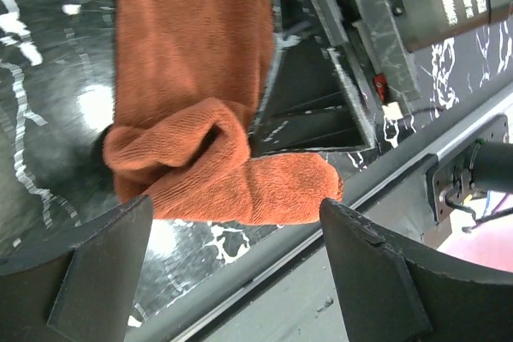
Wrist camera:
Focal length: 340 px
Q1. Q: how far are the fingertips from the brown towel at (196,21)? Use mm.
A1. Roughly 134 mm.

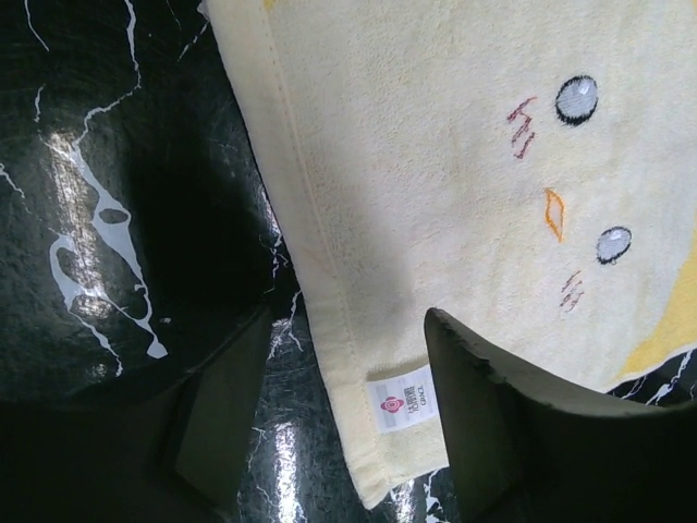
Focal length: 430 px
Q2. Q: how far are the fingertips from the towel at (482,160)? Use mm.
A2. Roughly 80 mm.

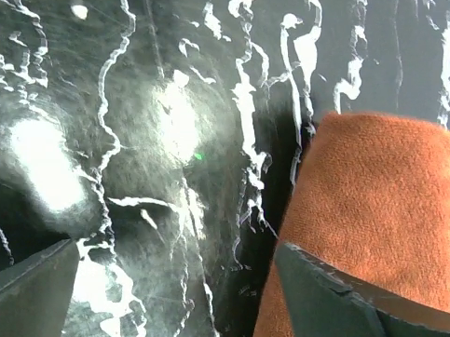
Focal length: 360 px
Q3. Q: how far are the fingertips from the rust-brown towel at (381,208)? Use mm.
A3. Roughly 91 mm.

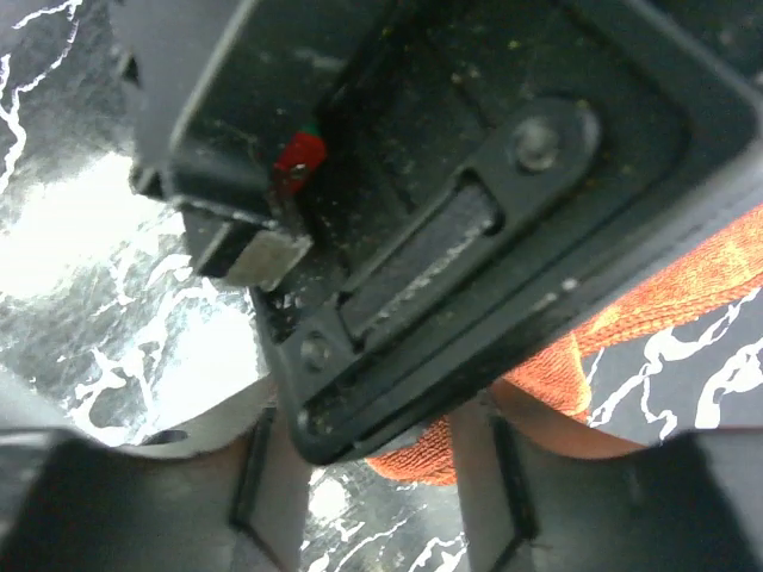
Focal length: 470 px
Q4. Q: how far are the fingertips from the cloth at (719,273)? Use mm.
A4. Roughly 142 mm.

